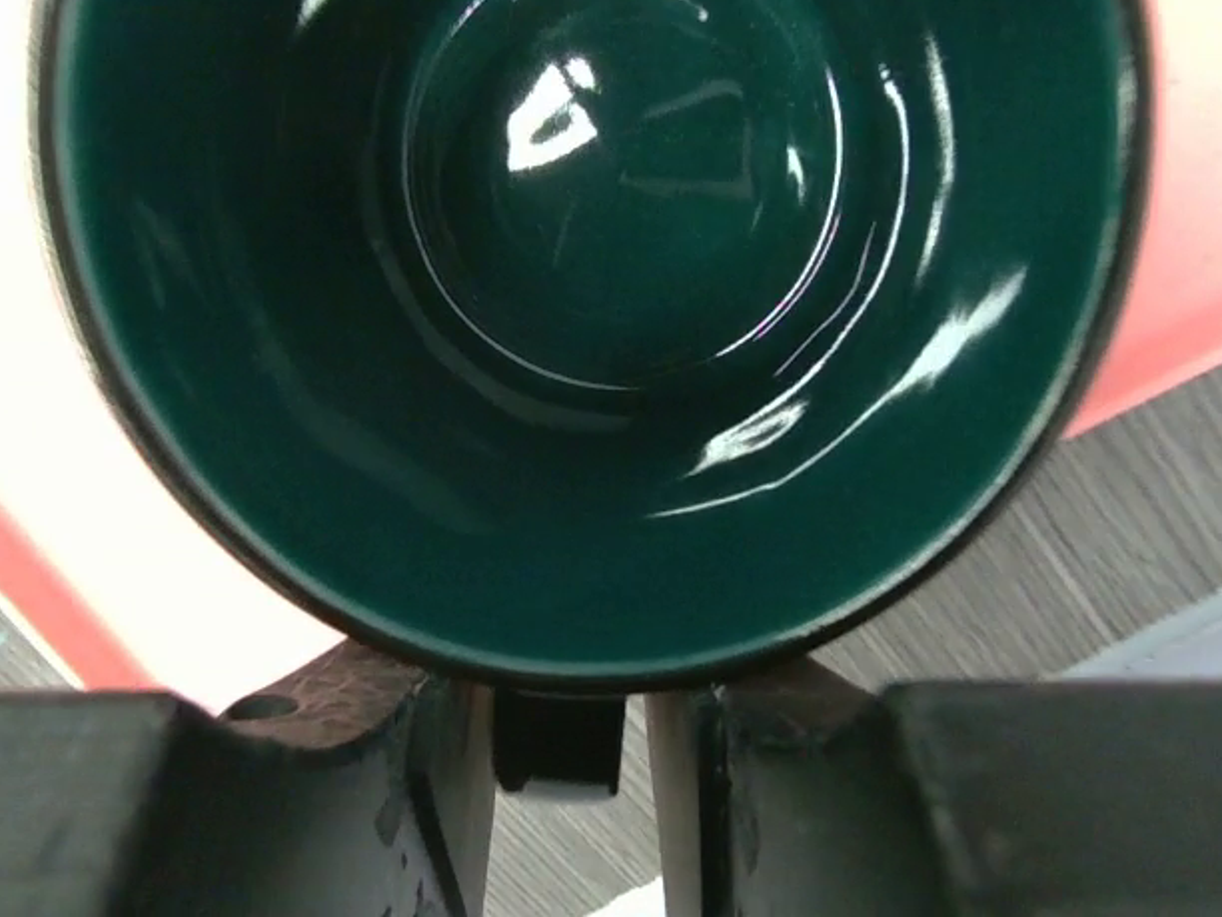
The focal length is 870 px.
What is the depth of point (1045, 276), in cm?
8.1
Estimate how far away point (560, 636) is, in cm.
8.2
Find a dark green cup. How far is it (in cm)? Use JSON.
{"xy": [596, 258], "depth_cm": 12.1}
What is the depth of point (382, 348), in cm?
10.8
